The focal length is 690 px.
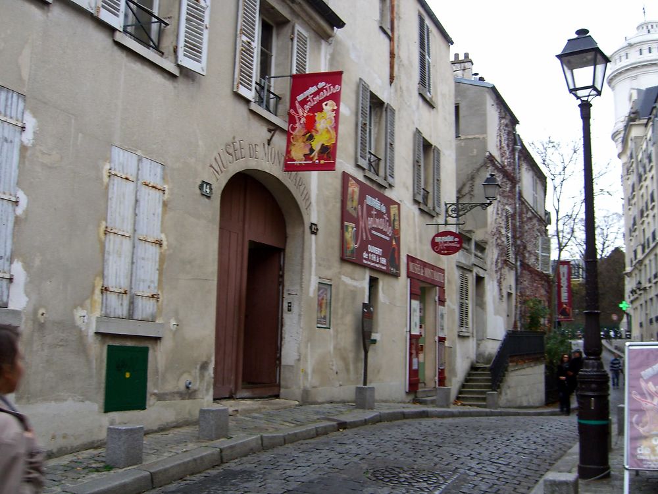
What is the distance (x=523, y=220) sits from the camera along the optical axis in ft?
96.5

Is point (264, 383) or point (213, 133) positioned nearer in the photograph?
point (213, 133)

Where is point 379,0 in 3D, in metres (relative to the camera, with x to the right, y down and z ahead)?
(1.18, -5.73, 16.09)

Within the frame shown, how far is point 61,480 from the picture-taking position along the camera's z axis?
602cm

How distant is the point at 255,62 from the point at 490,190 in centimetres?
729

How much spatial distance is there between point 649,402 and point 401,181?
36.8ft

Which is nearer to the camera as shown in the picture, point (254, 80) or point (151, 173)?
point (151, 173)

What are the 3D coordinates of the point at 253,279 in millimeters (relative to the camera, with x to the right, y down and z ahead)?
(-1360, 583, 12391)

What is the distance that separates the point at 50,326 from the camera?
280 inches

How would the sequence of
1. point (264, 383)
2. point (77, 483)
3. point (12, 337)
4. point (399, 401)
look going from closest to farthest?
point (12, 337) < point (77, 483) < point (264, 383) < point (399, 401)

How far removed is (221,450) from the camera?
7.34m

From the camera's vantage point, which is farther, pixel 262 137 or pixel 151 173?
pixel 262 137

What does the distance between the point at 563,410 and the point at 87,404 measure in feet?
48.7

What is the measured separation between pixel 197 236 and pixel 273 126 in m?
2.77

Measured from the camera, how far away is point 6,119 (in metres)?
6.72

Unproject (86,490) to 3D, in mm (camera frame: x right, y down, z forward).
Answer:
(-1957, 1962, 5590)

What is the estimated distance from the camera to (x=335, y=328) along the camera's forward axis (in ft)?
43.0

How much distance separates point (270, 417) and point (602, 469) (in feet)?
15.5

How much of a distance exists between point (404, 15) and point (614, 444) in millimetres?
11929

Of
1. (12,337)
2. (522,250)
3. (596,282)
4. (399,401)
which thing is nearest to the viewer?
(12,337)

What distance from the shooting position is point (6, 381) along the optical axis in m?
2.50

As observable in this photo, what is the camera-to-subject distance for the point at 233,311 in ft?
36.3

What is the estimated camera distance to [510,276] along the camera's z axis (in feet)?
90.3
